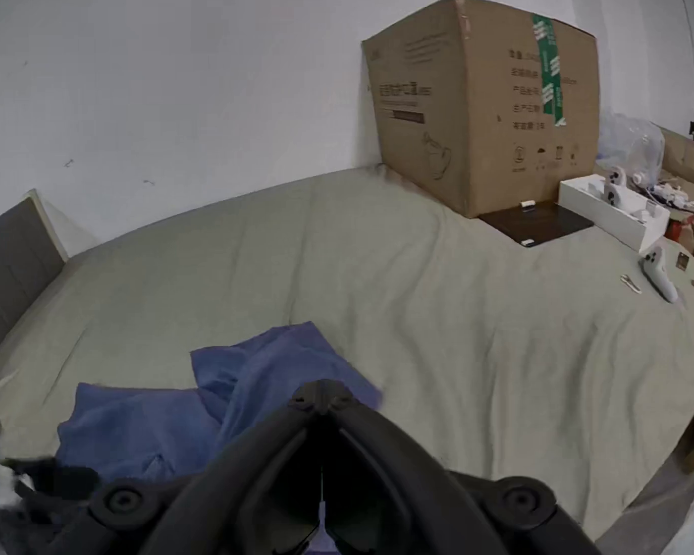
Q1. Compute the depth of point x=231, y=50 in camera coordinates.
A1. 726mm

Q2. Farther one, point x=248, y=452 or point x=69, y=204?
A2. Point x=69, y=204

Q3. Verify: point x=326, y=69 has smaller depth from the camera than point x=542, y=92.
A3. No

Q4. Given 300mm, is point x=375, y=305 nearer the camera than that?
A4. No

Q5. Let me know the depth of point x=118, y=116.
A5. 716mm

